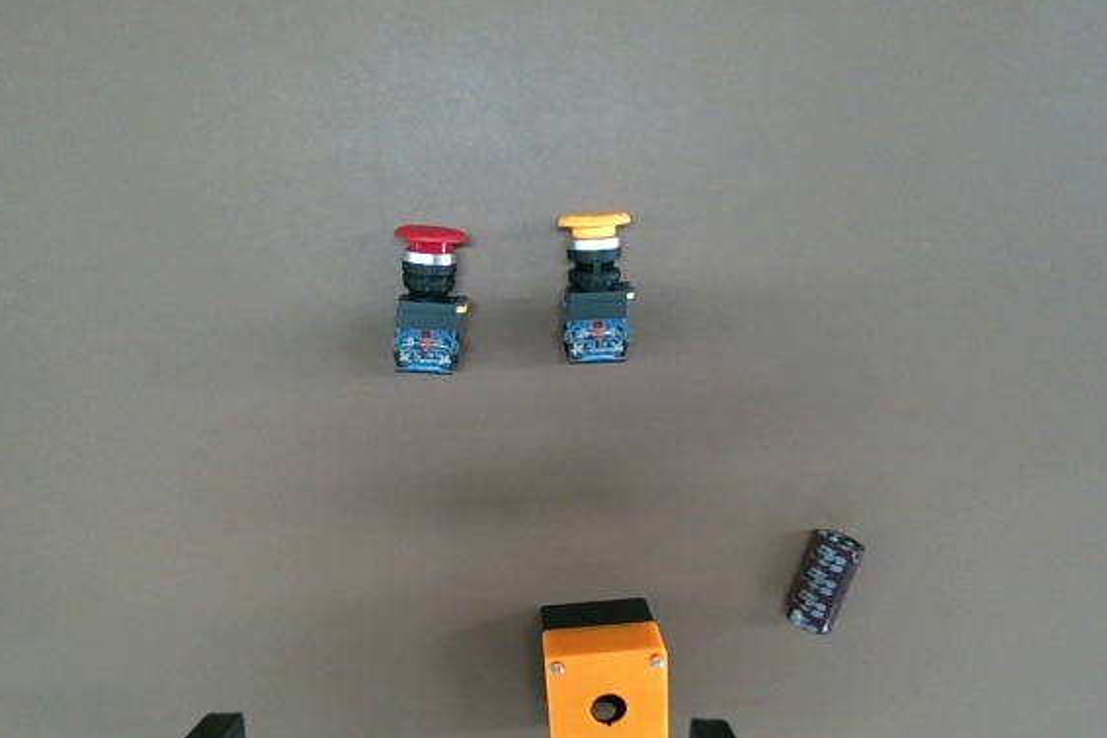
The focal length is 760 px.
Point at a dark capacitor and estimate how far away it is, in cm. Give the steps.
Pixel: (826, 576)
Endpoints: (802, 630), (840, 534)
Span in pixels = sqrt((840 - 802)^2 + (630 - 534)^2) = 103 px
True span: about 6.6 cm
Distance = focal length * true span / span in pixels = 760 * 6.6 / 103 = 48.7 cm
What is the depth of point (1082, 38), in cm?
39.9
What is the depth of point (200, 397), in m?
0.446
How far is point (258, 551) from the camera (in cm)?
47.9
